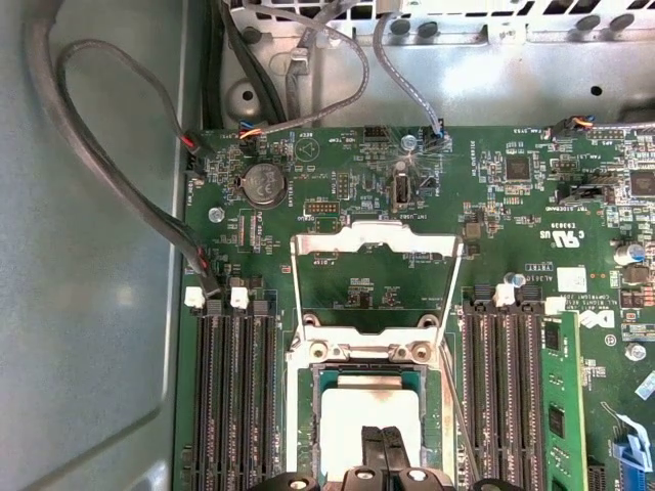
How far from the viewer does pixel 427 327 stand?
0.18 meters

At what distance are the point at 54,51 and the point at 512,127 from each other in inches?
7.36

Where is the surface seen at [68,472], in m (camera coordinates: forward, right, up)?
(0.122, -0.078, -0.067)

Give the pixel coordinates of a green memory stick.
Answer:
(562, 410)

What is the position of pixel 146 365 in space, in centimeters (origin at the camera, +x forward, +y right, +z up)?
(17.0, -7.6, -4.9)

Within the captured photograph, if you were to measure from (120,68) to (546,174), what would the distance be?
0.622ft

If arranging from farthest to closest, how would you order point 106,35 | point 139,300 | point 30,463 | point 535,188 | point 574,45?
point 574,45
point 535,188
point 139,300
point 106,35
point 30,463

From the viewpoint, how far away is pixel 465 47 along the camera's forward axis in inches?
8.63

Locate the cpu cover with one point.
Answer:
[374, 244]

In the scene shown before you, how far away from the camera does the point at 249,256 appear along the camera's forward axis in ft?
0.65

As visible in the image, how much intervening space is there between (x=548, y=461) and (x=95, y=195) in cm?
20.7

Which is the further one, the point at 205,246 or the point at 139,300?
the point at 205,246

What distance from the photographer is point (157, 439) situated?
0.18 metres

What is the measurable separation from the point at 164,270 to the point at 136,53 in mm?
91

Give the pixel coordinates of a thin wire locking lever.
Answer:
(457, 410)

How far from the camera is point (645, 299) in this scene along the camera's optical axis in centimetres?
18.4

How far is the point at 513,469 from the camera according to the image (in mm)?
177

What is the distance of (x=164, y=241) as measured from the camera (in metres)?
0.19

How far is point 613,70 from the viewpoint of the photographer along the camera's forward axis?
212 mm

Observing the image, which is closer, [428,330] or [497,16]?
[428,330]
